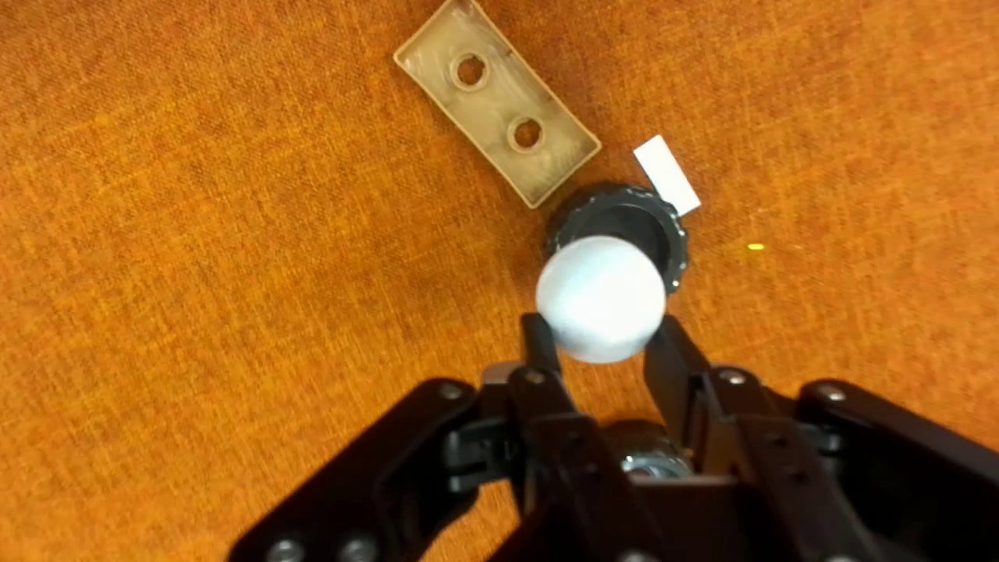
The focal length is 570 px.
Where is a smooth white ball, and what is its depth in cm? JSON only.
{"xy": [599, 301], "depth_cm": 15.5}
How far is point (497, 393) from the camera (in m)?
0.13
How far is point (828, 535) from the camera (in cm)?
7.4
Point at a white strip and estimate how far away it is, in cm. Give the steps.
Position in the image: (667, 175)
Edges: (646, 142), (688, 212)
Size in the image = sqrt((688 - 646)^2 + (212 - 142)^2) = 82 px
True size ≈ 3.8 cm
Distance from the camera = focal length * true size / size in the image = 570 * 3.8 / 82 = 26.4 cm
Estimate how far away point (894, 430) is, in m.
0.11
